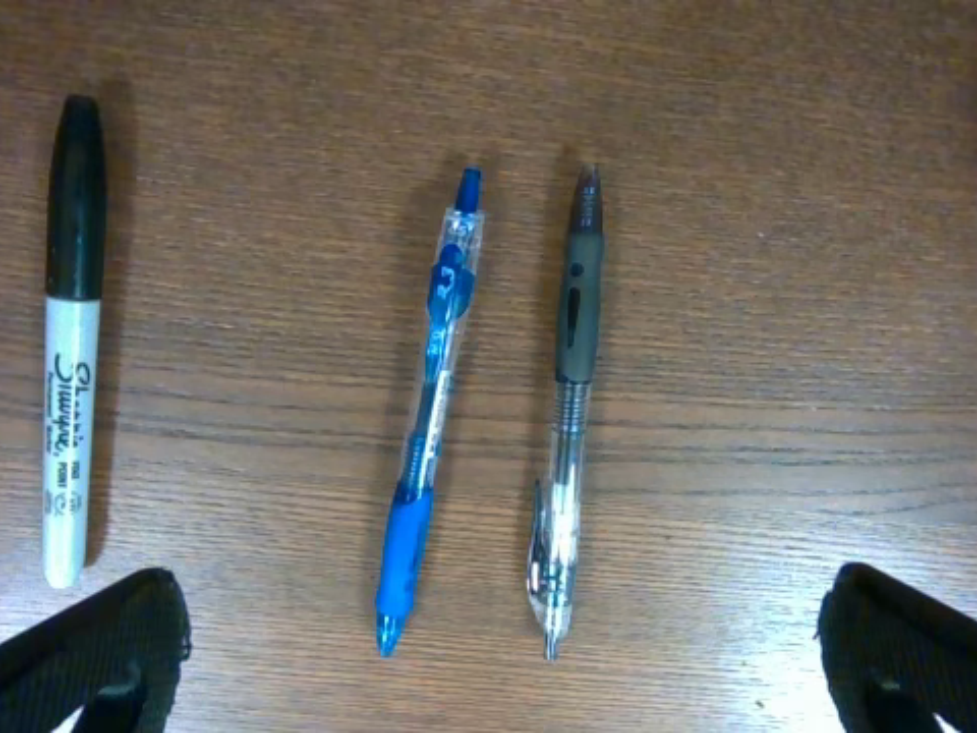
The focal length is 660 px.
> How much does the black-capped white marker at pixel (78, 186) measure along its longest side? Give it in mm. Tell me briefly.
Around 136 mm long.
> From the camera, how far is the black-capped white marker at pixel (78, 186)? Give it in mm. Tell me briefly.
164 mm.
